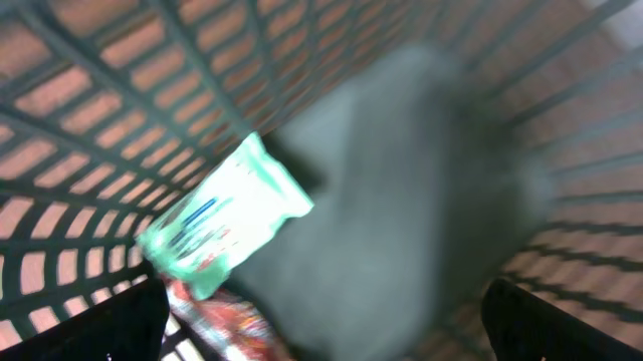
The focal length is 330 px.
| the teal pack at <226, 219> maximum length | 12.3 cm |
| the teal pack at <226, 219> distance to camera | 25.5 cm |
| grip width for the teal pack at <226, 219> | 6.6 cm |
